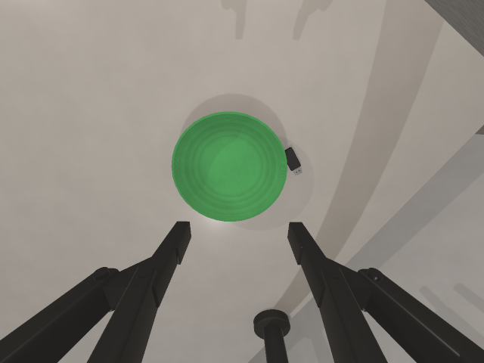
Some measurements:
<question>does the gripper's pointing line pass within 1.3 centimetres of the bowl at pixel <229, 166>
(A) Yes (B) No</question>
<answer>B</answer>
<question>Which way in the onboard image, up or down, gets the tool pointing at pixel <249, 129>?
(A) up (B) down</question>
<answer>A</answer>
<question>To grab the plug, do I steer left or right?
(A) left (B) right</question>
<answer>B</answer>
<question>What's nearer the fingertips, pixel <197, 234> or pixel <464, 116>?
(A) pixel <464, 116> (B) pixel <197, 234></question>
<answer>B</answer>
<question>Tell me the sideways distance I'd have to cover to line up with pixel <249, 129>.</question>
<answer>1.4 centimetres to the right</answer>
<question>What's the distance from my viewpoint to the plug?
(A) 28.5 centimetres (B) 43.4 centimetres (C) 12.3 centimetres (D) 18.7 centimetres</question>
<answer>A</answer>
